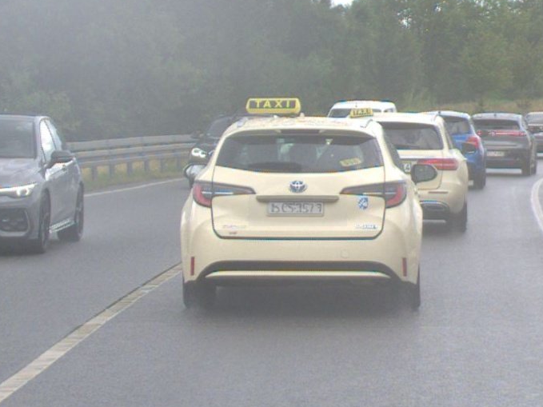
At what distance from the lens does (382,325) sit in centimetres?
1923

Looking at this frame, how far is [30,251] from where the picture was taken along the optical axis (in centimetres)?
2887

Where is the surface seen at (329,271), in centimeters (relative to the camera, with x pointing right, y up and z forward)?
(41, -47, 1919)

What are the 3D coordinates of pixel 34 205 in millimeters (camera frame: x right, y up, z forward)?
(-2430, -24, 28238)

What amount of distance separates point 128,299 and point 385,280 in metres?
3.09

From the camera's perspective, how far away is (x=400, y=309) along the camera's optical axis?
67.9 feet

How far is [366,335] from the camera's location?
728 inches

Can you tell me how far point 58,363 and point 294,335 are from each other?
2.57 meters

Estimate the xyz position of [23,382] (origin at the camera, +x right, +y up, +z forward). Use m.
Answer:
(-1.37, -0.98, 15.24)

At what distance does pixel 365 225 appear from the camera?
62.8ft

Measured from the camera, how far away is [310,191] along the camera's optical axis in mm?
19151

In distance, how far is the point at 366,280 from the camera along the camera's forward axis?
19.1 m

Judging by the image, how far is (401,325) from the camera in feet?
63.2

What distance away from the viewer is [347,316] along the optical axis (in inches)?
776

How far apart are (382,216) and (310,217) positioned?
507mm
